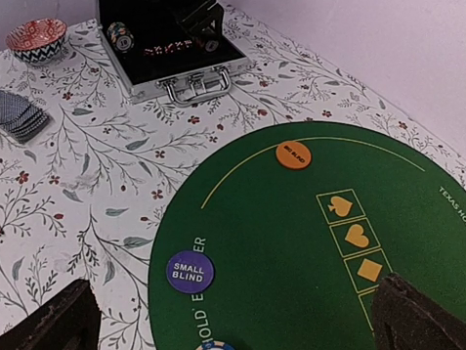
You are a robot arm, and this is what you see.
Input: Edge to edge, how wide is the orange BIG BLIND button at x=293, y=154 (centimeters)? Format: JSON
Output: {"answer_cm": 5.0}
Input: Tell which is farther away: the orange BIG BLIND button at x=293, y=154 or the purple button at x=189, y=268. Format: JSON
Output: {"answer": "orange BIG BLIND button"}
